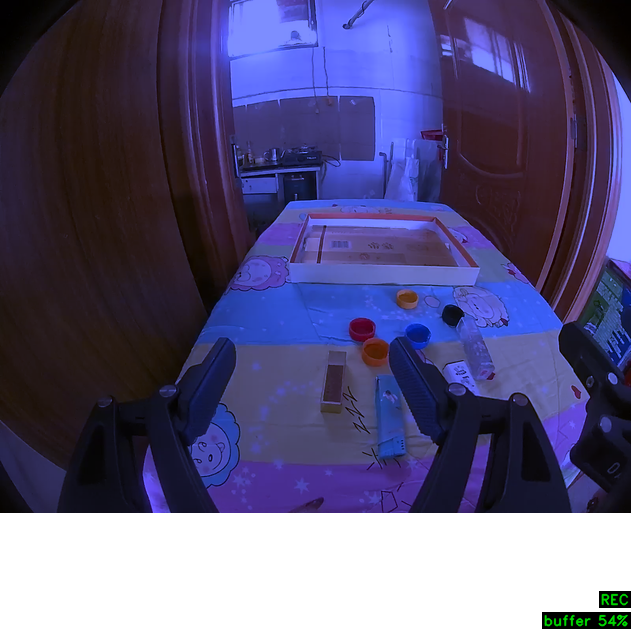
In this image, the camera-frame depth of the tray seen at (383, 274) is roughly 33.7 cm.
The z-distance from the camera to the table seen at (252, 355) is 24.5 cm.
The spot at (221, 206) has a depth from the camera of 36.9 cm.
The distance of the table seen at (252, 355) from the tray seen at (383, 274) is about 20.7 cm.
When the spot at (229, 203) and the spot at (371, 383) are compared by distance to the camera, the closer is the spot at (371, 383).
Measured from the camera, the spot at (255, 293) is 33.8 cm away.
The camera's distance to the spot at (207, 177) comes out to 31.8 cm.
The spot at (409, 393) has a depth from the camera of 8.3 cm.
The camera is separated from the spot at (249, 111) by 192.1 cm.
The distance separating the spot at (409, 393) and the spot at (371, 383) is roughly 14.0 cm.
